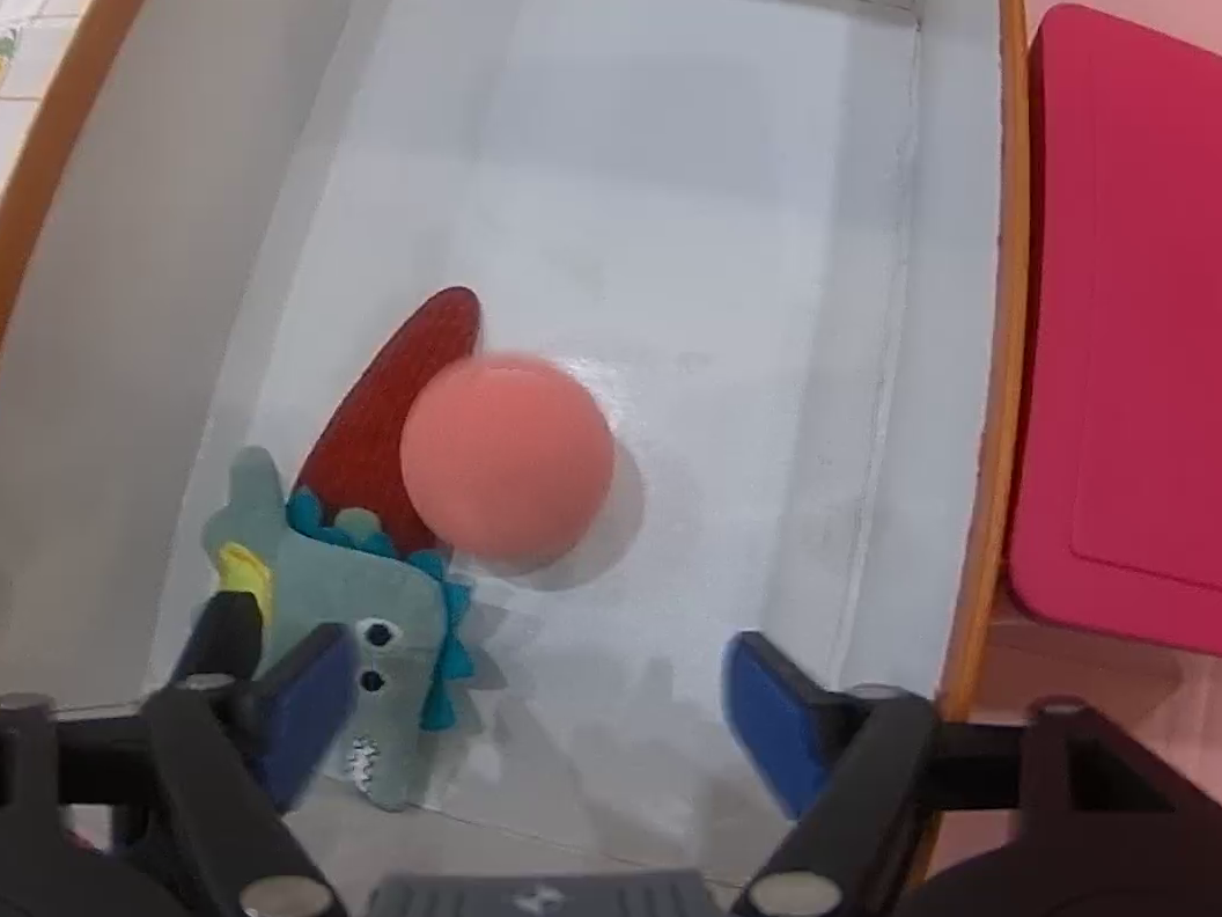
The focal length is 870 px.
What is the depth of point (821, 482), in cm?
24.1
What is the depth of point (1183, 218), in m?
0.129
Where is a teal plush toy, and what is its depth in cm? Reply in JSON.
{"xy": [309, 573], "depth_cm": 21.9}
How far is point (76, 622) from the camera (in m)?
0.224
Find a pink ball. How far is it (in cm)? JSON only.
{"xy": [470, 484], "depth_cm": 22.2}
